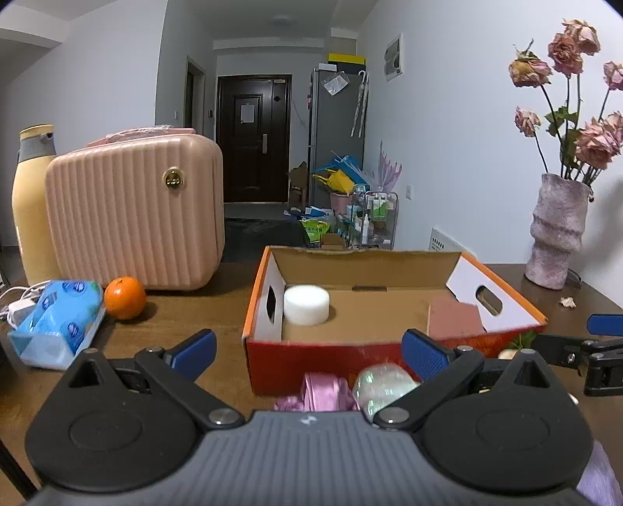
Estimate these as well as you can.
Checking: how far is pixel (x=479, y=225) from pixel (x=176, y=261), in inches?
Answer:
44.9 in
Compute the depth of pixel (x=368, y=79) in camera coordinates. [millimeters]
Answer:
2479 mm
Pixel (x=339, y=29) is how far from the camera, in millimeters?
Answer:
2755 mm
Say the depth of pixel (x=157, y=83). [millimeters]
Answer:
1969 mm
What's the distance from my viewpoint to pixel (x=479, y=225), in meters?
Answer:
1.067 m
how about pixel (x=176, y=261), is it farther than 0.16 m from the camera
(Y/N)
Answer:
Y
